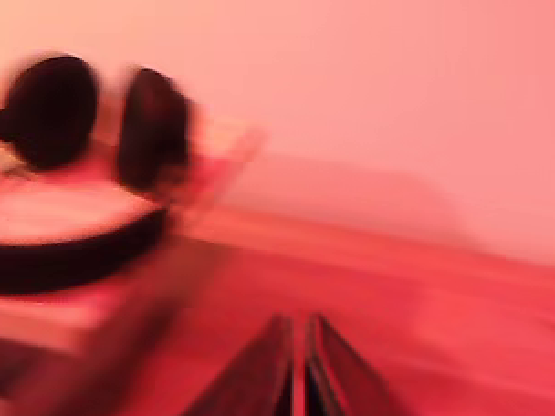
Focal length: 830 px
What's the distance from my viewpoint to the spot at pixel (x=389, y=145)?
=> 76.1 centimeters.
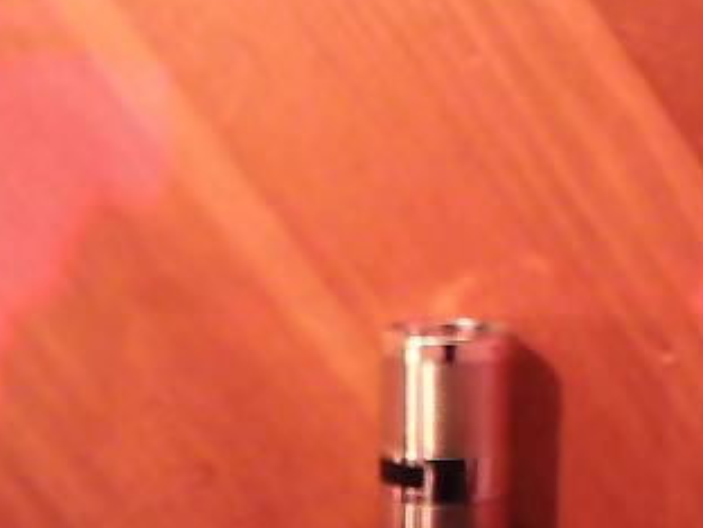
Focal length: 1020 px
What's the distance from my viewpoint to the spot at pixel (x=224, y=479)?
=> 14.0 centimeters.
